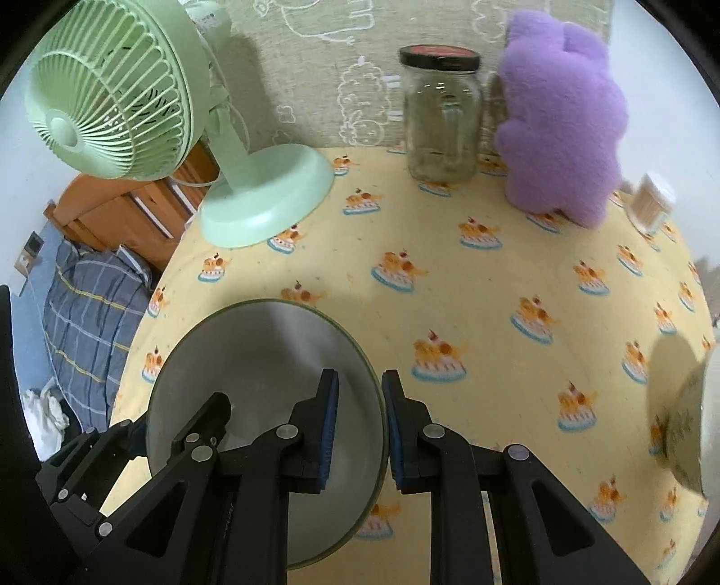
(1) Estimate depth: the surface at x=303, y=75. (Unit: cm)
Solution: 23.6
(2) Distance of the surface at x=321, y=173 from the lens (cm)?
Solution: 27.5
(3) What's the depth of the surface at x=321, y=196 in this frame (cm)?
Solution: 26.9
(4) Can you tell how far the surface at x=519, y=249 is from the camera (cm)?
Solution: 20.8
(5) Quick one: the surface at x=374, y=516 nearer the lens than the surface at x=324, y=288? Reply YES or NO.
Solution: YES
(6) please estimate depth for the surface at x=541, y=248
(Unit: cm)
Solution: 20.5
